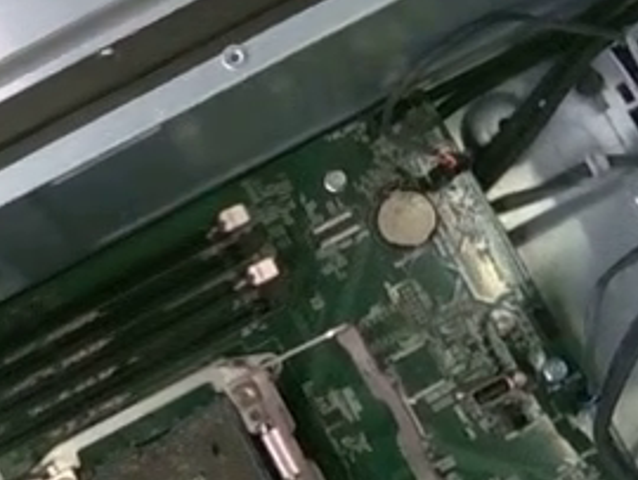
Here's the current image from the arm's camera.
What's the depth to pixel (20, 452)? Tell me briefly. In this image, the depth of pixel (20, 452) is roughly 0.310 m.
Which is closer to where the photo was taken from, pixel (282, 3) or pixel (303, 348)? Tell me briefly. Of pixel (282, 3) and pixel (303, 348), the shallower in depth is pixel (282, 3).
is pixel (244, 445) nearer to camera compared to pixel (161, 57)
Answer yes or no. no
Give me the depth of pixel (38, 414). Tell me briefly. The depth of pixel (38, 414) is 0.311 m.
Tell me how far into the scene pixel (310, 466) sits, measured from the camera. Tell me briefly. Pixel (310, 466) is at a depth of 0.315 m.
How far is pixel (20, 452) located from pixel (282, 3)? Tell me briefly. The actual distance between pixel (20, 452) and pixel (282, 3) is close to 0.194 m.
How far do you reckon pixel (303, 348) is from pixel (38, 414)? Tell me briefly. The actual distance between pixel (303, 348) and pixel (38, 414) is close to 0.095 m.
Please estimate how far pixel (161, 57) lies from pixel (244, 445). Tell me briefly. The straight-line distance between pixel (161, 57) and pixel (244, 445) is 0.169 m.
